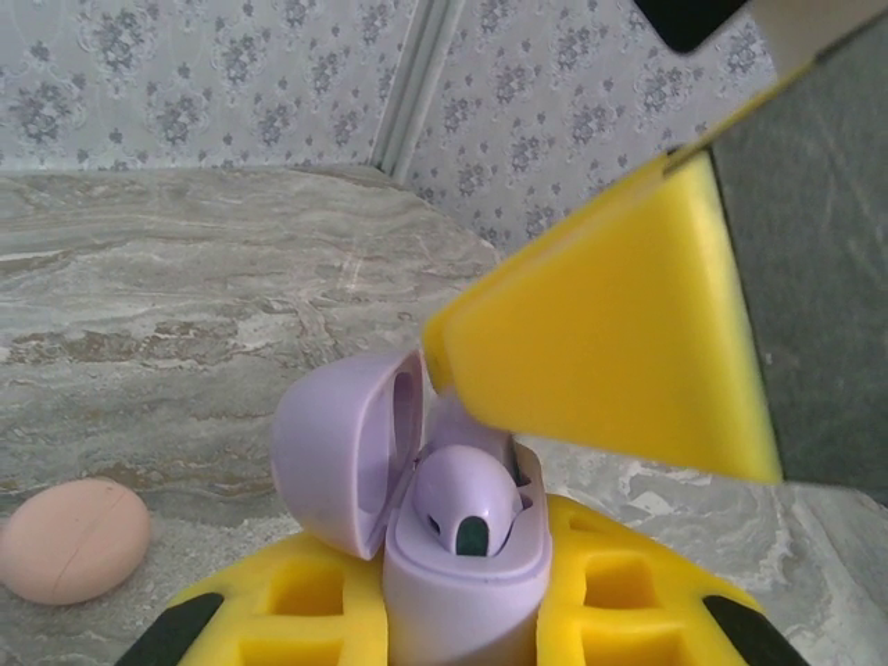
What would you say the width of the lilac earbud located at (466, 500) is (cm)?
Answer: 1.3 centimetres
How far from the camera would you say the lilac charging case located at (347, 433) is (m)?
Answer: 0.060 metres
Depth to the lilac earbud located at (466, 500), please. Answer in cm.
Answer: 6.1 centimetres
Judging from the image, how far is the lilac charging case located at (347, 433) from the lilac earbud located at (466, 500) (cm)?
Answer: 1.5 centimetres
